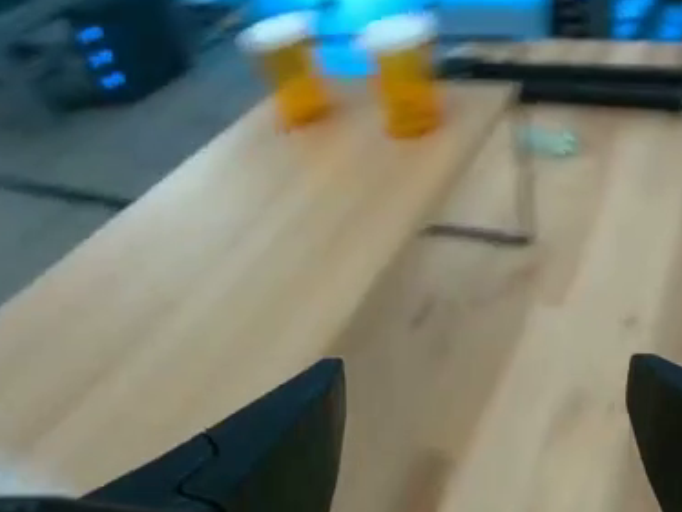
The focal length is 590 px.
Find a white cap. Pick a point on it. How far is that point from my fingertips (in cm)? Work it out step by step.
Where the fingertips would meet: pixel (485, 383), depth ≈ 11.0 cm
White cap: pixel (398, 31), depth ≈ 36.5 cm
Forward = object depth - fingertip depth = 36.5 - 11.0 = 25.5 cm
Right of the fingertips ≈ -3.0 cm
Down from the fingertips ≈ -17.3 cm
Distance = sqrt(forward^2 + right^2 + down^2) = sqrt(25.5^2 + (-3.0)^2 + (-17.3)^2) = 31.0 cm
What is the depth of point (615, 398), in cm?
39.6
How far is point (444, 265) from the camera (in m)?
0.53
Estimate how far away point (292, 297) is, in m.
0.29
